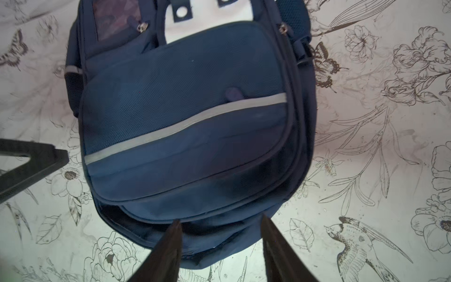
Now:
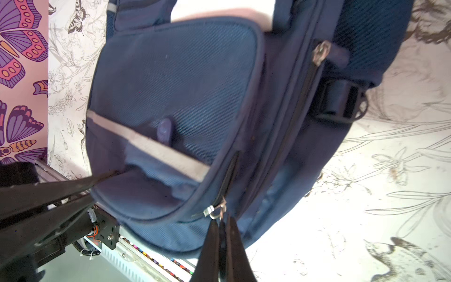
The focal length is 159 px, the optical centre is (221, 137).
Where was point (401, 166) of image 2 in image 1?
[330, 162]
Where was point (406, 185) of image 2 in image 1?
[336, 175]
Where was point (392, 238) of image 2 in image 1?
[339, 218]
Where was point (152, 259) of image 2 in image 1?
out of view
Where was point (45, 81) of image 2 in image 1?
out of view
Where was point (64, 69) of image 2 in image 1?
out of view
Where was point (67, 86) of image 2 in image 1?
out of view
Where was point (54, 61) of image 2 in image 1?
out of view
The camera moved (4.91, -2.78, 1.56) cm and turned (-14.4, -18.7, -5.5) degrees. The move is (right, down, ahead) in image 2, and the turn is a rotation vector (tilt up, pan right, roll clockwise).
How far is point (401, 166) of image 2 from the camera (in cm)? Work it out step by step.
Match in image 1: (330, 162)
Lens distortion: small
With the camera's turn undone = (330, 162) rotated by (14.4, 18.7, 5.5) degrees = (426, 140)
Disparity in y = 140 - 166 = -26 px
Pixels from centre = 140 - 137 = 3 px
Depth = (focal length * move down - pixels from centre * move ahead) / disparity = (159 * (-2.78) - 3 * 1.56) / (-26) = (-442.02 - 4.68) / (-26) = -446.7 / (-26) = 17.2 cm
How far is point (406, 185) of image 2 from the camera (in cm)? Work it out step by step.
Match in image 1: (336, 175)
Lens distortion: small
With the camera's turn undone = (336, 175) rotated by (14.4, 18.7, 5.5) degrees = (430, 158)
Disparity in y = 158 - 185 = -27 px
Pixels from centre = 158 - 137 = 21 px
Depth = (focal length * move down - pixels from centre * move ahead) / disparity = (159 * (-2.78) - 21 * 1.56) / (-27) = (-442.02 - 32.76) / (-27) = -474.78 / (-27) = 17.6 cm
